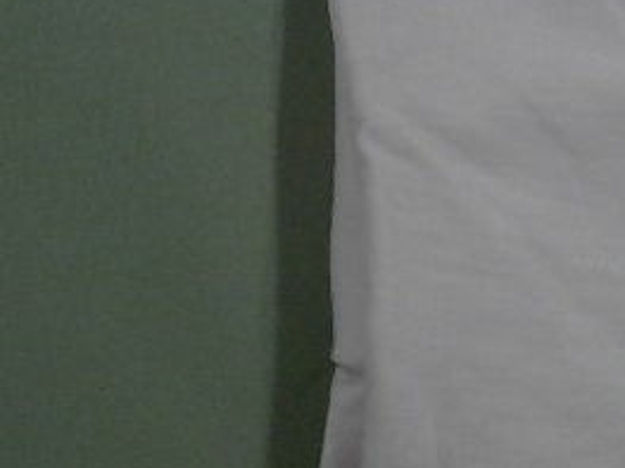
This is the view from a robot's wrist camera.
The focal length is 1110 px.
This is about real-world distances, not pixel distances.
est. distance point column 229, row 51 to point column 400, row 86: 3 cm
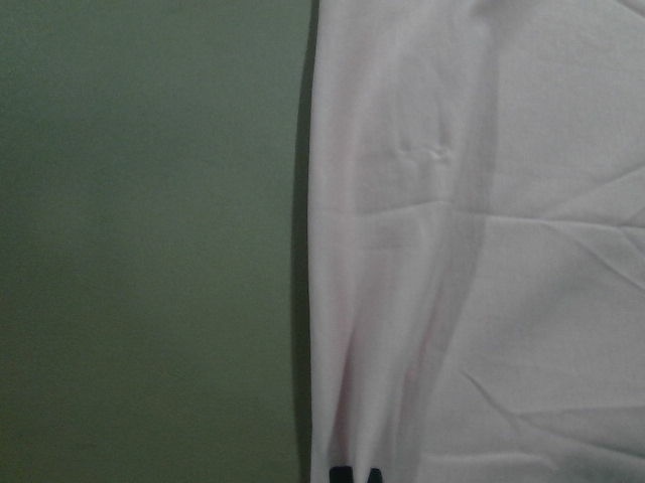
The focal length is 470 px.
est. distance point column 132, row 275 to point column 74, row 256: 2 cm
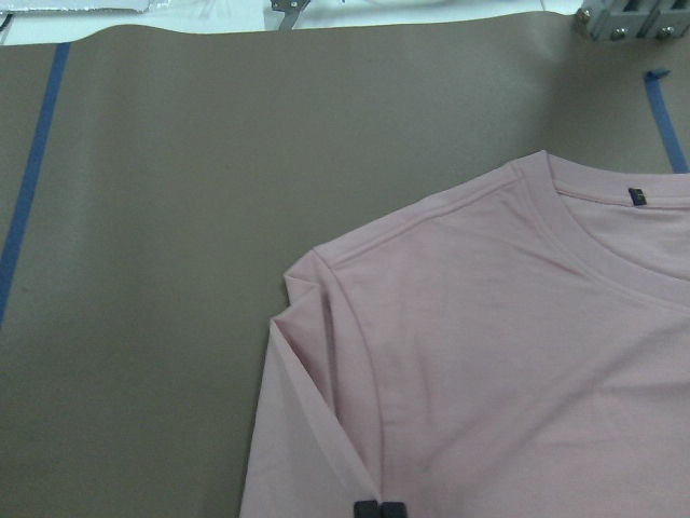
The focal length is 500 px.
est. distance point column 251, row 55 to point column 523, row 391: 28 cm
